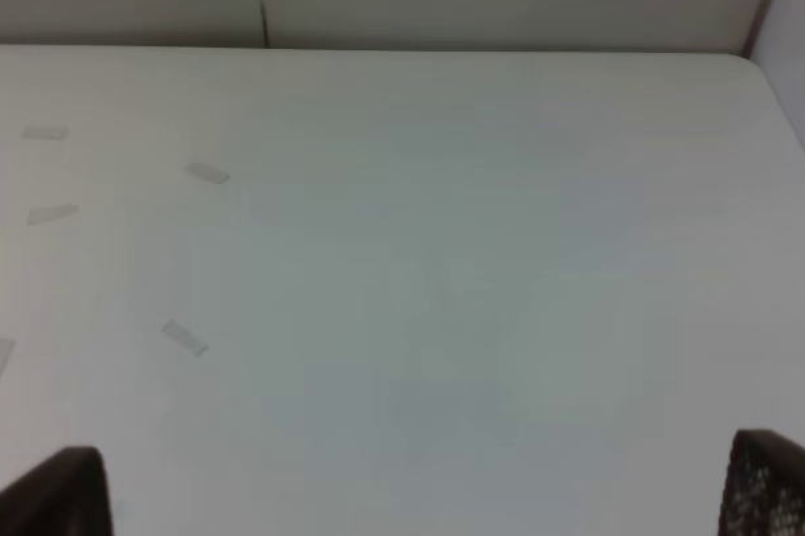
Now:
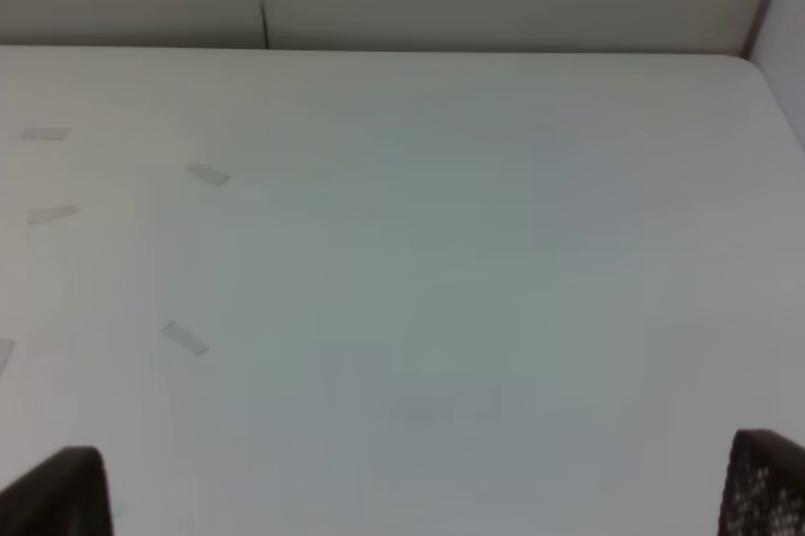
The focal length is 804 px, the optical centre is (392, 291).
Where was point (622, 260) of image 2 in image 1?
[623, 259]
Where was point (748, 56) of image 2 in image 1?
[749, 55]
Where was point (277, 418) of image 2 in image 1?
[276, 418]
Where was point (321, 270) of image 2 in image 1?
[320, 270]
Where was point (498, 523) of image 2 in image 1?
[498, 524]
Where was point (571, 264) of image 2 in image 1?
[571, 263]
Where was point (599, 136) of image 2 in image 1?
[599, 136]
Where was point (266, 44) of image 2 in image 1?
[266, 43]
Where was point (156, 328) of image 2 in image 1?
[156, 328]
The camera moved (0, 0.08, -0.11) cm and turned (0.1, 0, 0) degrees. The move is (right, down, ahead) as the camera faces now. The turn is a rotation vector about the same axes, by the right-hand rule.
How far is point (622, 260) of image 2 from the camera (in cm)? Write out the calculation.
Match in image 1: (623, 259)
Lens distortion: small
Corrected for the turn = (623, 259) rotated by (-0.1, 0, 0) degrees = (623, 260)
Disparity in x = 623 - 622 = 1 px, too small to triangulate
Estimated depth ~ 53.7 cm
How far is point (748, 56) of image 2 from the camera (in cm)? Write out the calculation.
Match in image 1: (749, 55)
Lens distortion: small
Corrected for the turn = (749, 55) rotated by (-0.1, 0, 0) degrees = (749, 57)
Disparity in x = 749 - 748 = 1 px, too small to triangulate
Estimated depth ~ 72.4 cm
